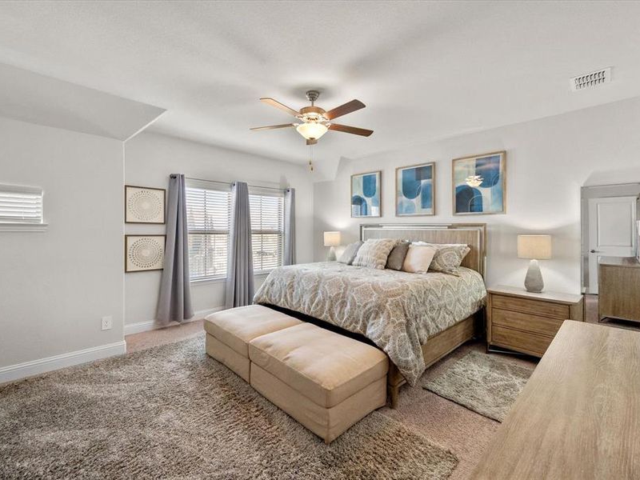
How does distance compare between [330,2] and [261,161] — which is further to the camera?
[261,161]

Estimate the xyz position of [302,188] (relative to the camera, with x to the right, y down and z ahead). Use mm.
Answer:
(-332, -978, 5838)

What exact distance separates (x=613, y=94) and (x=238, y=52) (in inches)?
132

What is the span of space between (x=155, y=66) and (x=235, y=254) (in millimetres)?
2809

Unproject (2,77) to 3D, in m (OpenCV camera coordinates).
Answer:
(-2.41, -1.23, 2.29)

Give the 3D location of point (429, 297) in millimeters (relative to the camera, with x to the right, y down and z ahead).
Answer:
(972, 512, 2770)

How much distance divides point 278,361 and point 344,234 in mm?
3544

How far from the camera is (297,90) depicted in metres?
2.77

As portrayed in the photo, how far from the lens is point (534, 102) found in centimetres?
308

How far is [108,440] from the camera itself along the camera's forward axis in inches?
74.2

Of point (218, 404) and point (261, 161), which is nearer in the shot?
point (218, 404)

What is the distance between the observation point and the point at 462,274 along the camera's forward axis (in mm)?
3469

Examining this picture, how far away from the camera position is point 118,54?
2.18m

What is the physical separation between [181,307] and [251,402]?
2272 millimetres

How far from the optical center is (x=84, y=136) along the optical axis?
2.94 m

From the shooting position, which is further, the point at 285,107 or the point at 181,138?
the point at 181,138

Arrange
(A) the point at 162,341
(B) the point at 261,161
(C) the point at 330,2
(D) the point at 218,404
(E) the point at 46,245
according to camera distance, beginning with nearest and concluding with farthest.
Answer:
(C) the point at 330,2 < (D) the point at 218,404 < (E) the point at 46,245 < (A) the point at 162,341 < (B) the point at 261,161

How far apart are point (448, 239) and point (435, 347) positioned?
177 cm

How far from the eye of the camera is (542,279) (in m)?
3.35

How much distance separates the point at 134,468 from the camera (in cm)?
168

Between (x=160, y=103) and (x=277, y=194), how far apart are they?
259 centimetres

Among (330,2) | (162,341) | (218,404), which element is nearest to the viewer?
(330,2)

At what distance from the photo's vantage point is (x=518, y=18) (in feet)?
6.11
